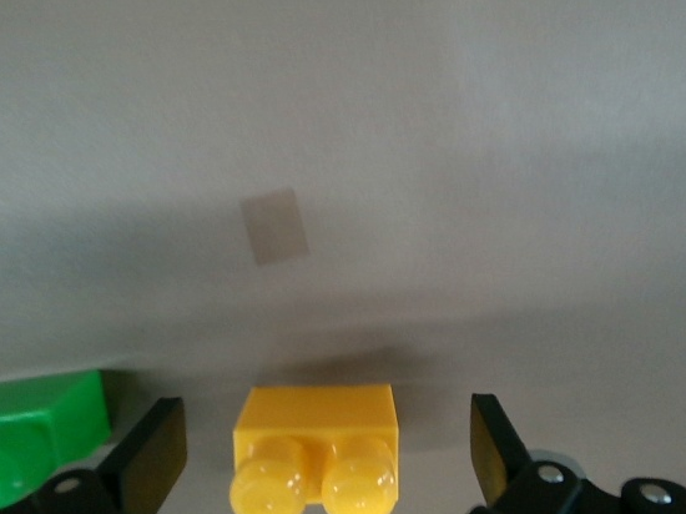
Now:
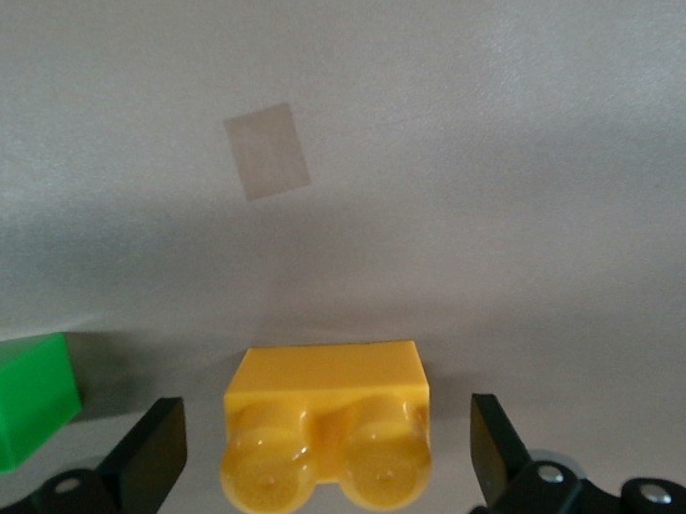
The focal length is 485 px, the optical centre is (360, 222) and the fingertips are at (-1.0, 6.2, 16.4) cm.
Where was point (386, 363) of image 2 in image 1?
[364, 407]
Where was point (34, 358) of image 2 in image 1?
[76, 394]
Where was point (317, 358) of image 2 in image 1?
[309, 399]
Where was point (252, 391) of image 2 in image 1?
[256, 427]
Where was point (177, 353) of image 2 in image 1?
[194, 387]
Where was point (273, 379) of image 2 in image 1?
[273, 418]
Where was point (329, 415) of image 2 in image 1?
[318, 447]
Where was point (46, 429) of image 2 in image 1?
[85, 453]
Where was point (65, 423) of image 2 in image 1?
[98, 446]
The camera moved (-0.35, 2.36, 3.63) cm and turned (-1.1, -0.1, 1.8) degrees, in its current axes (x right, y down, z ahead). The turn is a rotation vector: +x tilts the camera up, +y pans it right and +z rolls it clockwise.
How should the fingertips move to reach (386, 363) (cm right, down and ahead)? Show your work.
Same point in image 1: (364, 407)
Lens distortion: small
With the camera's turn undone = (364, 407) rotated by (1.1, 0.1, -1.8) degrees = (370, 396)
Parallax in y = 396 − 363 = 33 px
Pixels from centre = 396 − 222 = 174 px
Depth = (focal length × move down − pixels from centre × move ahead) ÷ parallax = (485 × 2.36 − 174 × 3.63) ÷ 33 = (1144.6 − 631.62) ÷ 33 = 512.98 ÷ 33 = 15.5 cm
Right of the camera = (x − centre x) × depth ÷ focal length = (386 − 360) × 15.5 ÷ 485 = 0.8 cm
Down from the camera = (y − centre y) × depth ÷ focal length = (363 − 222) × 15.5 ÷ 485 = 4.5 cm
Offset = (right, down, depth) − fingertips = (0.8, 4.5, 15.5) − (-1.0, 6.2, 16.4) = (1.8, -1.7, -0.9) cm
Between the fingers? maybe
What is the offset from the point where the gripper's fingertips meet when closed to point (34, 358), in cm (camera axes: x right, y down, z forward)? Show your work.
Same point in image 1: (76, 394)
Lens distortion: small
With the camera's turn undone = (76, 394) rotated by (1.1, 0.1, -1.8) degrees = (84, 392)
Parallax in x = 84 − 34 = 50 px
Pixels from centre = 84 − 360 = -276 px
Depth = (focal length × move right − pixels from centre × move ahead) ÷ parallax = (485 × (-0.35) − (-276) × 3.63) ÷ 50 = (-169.75 − (-1001.88)) ÷ 50 = 832.13 ÷ 50 = 16.6 cm
Right of the camera = (x − centre x) × depth ÷ focal length = (34 − 360) × 16.6 ÷ 485 = -11.2 cm
Down from the camera = (y − centre y) × depth ÷ focal length = (358 − 222) × 16.6 ÷ 485 = 4.7 cm
Offset = (right, down, depth) − fingertips = (-11.2, 4.7, 16.6) − (-1.0, 6.2, 16.4) = (-10.2, -1.5, 0.2) cm
Between the fingers? no
